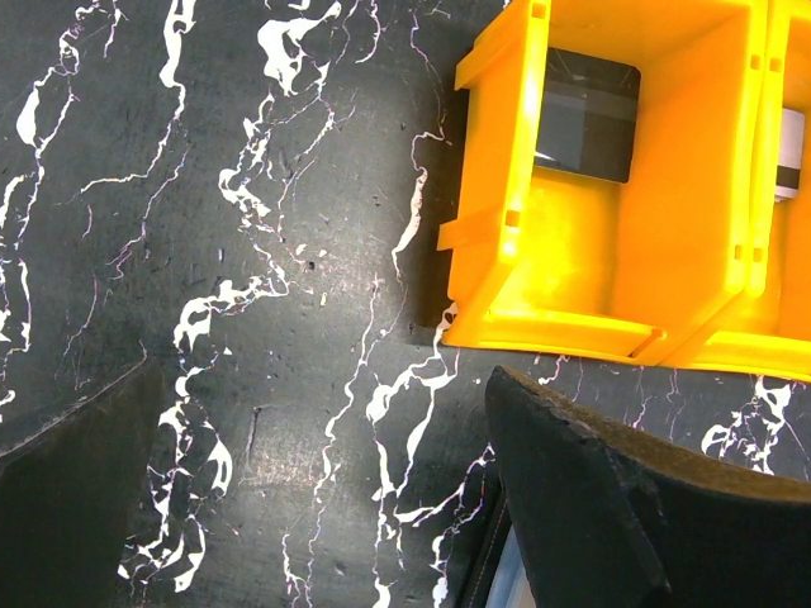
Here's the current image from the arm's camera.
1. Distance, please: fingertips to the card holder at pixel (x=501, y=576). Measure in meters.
0.219 m
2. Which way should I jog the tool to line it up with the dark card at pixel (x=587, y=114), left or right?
Right
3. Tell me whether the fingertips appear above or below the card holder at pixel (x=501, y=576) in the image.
Above
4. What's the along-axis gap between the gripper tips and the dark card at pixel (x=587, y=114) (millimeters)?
198 mm
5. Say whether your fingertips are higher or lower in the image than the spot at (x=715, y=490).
Higher
